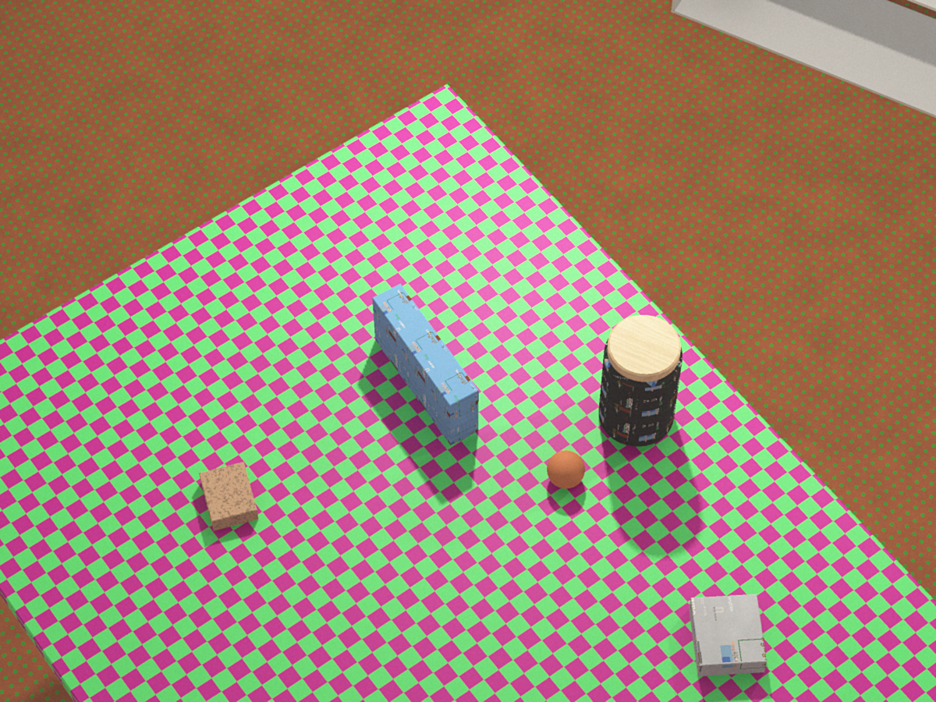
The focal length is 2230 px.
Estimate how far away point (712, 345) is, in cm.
343.2
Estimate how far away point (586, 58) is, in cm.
374.2
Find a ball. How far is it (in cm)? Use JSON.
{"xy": [565, 469], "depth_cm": 246.8}
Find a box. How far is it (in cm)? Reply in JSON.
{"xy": [228, 496], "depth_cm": 247.1}
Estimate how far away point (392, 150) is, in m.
2.759
